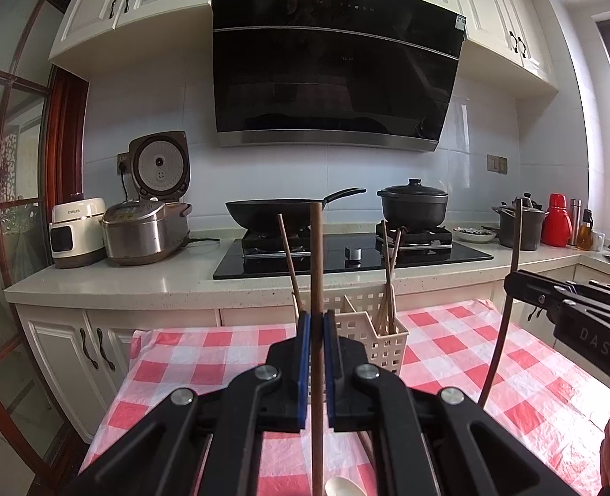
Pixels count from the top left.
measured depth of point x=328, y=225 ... 114 centimetres
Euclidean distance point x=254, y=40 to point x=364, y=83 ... 41 centimetres
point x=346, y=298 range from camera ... 38 centimetres
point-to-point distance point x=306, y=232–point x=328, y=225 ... 36 centimetres
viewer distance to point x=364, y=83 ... 83 centimetres
